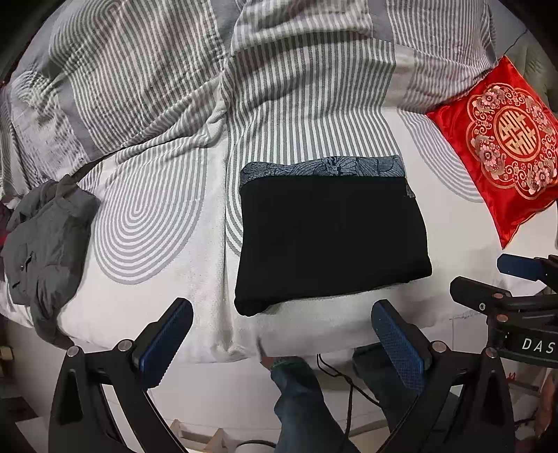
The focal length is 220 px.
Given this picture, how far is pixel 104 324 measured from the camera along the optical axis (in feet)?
1.088

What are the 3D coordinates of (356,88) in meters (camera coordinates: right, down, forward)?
(0.171, -0.341, 0.379)

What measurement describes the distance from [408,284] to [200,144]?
1.705ft

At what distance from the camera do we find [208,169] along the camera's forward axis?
1.424 ft

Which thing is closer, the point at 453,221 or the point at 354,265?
the point at 354,265

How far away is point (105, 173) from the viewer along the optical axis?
1.440 ft

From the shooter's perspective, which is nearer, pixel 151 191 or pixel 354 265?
pixel 354 265

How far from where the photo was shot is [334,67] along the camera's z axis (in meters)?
0.334

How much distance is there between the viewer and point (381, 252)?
10.42 inches

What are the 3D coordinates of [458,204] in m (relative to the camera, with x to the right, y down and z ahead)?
(0.390, -0.076, 0.349)

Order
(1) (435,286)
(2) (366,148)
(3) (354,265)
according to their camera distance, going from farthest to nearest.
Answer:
(2) (366,148)
(1) (435,286)
(3) (354,265)

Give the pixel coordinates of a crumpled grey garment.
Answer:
(45, 244)

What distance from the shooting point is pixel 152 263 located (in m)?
0.358

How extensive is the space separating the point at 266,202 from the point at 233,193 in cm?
16.1

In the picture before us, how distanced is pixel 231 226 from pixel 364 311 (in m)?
0.281

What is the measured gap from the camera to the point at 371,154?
1.299ft

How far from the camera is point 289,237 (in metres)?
0.273

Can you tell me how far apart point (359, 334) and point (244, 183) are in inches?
12.04
